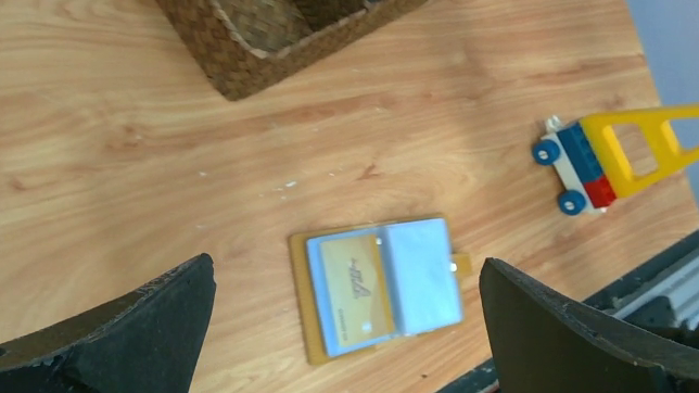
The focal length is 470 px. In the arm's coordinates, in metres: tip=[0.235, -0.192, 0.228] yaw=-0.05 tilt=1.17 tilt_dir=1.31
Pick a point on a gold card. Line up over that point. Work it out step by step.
Gold card: at (351, 254)
Going straight down, the gripper lands at: (216, 298)
Gap right in the picture ≈ 0.104 m
Gap up in the picture ≈ 0.038 m
Picture right, in the arm's axes = (cos(yaw), sin(yaw)) = (cos(-0.05), sin(-0.05)) = (0.999, -0.050)
Picture up, in the arm's axes = (-sin(yaw), cos(yaw)) = (0.050, 0.999)
Move = gap right × picture right + gap up × picture up = 0.104 × (0.999, -0.050) + 0.038 × (0.050, 0.999) = (0.106, 0.033) m
New position = tip + move = (0.235, -0.192) + (0.106, 0.033) = (0.341, -0.159) m
Distance to move = √(0.106² + 0.033²) = 0.111 m
Already lined up (within 0.02 m)? 0.111 ≥ 0.02, so no
